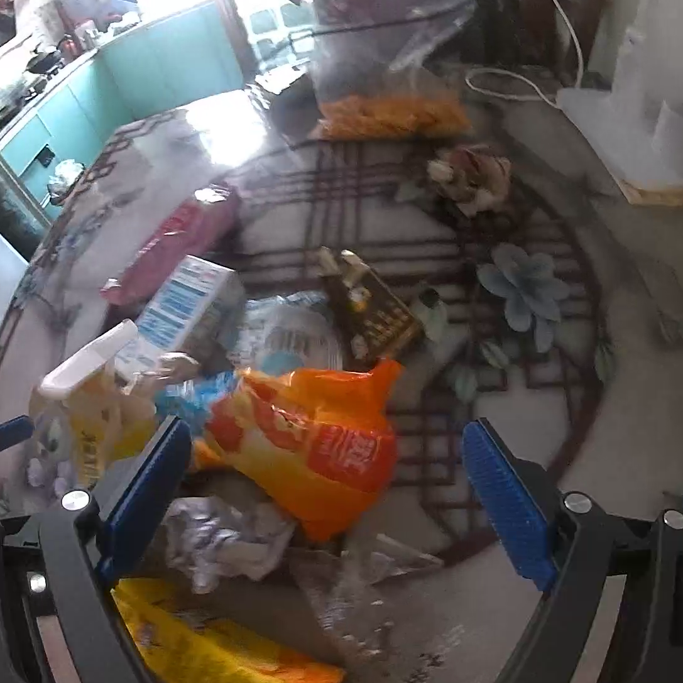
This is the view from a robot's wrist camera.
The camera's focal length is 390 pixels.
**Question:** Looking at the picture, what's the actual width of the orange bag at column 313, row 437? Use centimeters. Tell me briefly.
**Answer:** Around 8.6 cm, I'd say.

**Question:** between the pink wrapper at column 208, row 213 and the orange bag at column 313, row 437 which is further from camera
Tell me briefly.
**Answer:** Looks like the pink wrapper.

